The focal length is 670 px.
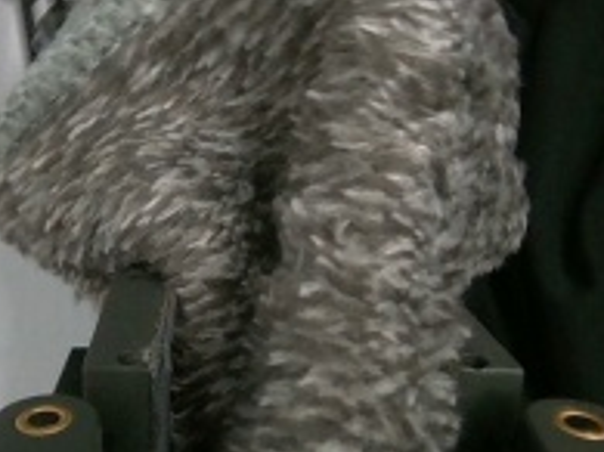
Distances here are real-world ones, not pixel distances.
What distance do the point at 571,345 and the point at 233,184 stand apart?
0.208 metres

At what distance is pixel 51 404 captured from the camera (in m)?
0.068

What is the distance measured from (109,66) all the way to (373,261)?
1.60 inches

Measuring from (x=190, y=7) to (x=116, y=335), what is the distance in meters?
0.041

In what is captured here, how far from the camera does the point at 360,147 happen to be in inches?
3.06

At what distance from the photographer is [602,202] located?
0.282 meters

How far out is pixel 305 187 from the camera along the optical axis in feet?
0.258

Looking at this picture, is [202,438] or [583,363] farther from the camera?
[583,363]

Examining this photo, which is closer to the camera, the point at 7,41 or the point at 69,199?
the point at 69,199

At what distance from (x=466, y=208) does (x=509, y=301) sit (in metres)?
0.201

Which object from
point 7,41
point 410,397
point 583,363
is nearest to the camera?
point 410,397

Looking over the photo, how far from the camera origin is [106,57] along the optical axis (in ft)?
0.272

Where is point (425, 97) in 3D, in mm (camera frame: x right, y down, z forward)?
(14, -14, 80)

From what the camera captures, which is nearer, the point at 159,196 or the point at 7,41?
the point at 159,196

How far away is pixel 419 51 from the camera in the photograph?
0.261ft

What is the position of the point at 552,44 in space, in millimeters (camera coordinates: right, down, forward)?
(114, -83, 333)

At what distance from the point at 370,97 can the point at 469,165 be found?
0.053 ft

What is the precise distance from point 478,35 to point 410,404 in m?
0.044

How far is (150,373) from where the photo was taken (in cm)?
7.1

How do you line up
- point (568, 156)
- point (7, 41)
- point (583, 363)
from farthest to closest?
1. point (568, 156)
2. point (583, 363)
3. point (7, 41)

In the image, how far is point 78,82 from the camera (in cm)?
8.3

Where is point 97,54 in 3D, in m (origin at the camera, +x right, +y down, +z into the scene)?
(-0.026, -0.022, 0.083)

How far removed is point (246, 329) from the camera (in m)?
0.086
